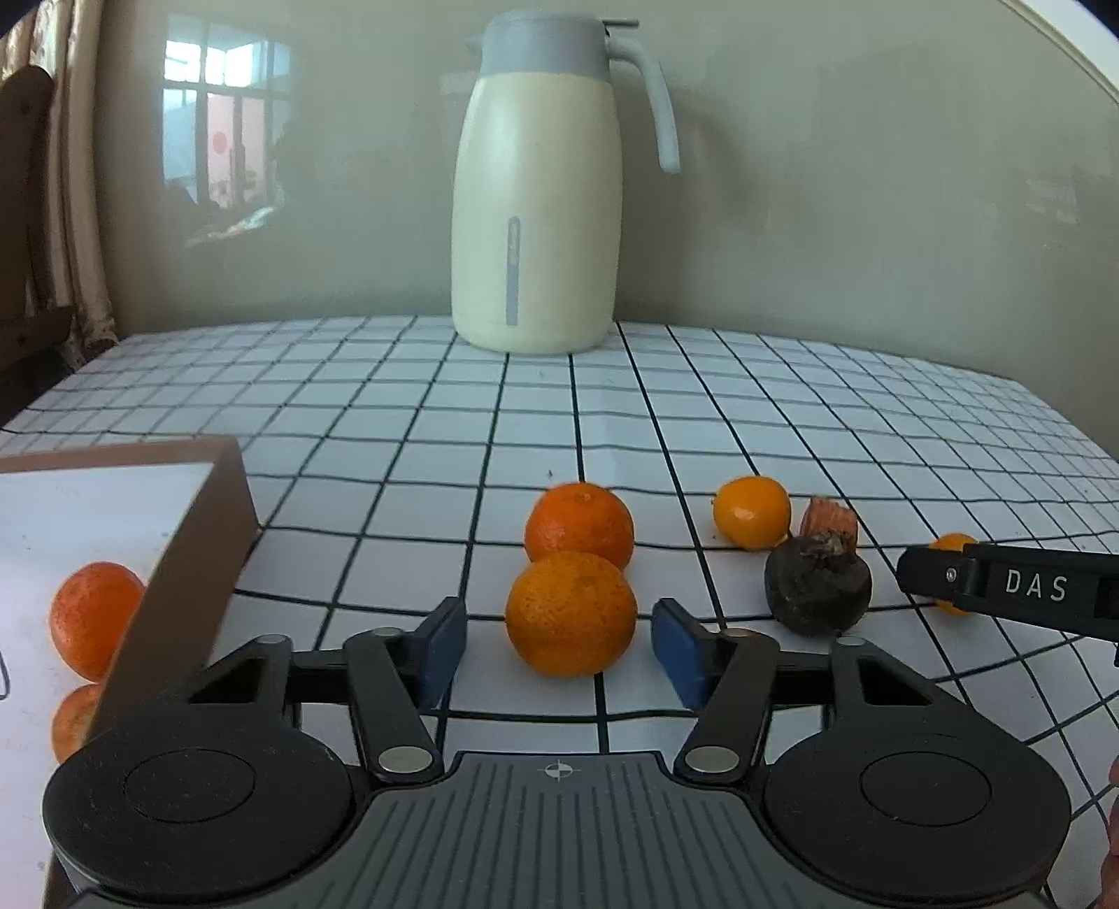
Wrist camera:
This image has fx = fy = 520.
<question>What would the coordinates of the cream thermos jug be in the camera's reference frame (x right, y up, z backward), in mm?</question>
<answer>-15, 211, -309</answer>
